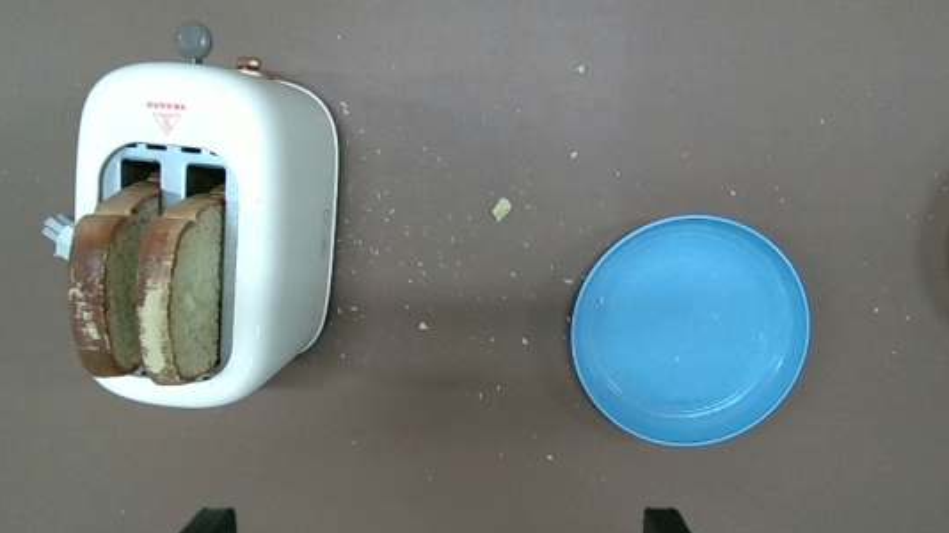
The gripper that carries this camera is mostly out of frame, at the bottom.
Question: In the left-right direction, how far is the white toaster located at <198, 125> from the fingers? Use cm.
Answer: About 16 centimetres left.

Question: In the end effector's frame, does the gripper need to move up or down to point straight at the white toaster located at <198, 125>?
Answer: The gripper should go up.

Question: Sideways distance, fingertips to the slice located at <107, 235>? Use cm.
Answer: For the slice located at <107, 235>: 20 centimetres left.

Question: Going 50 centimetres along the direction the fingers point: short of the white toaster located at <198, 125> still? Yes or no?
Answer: no

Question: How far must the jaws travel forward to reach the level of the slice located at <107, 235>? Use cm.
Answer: Roughly 21 centimetres.

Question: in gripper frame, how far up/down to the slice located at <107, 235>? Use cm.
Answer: Move the gripper 6 centimetres up.

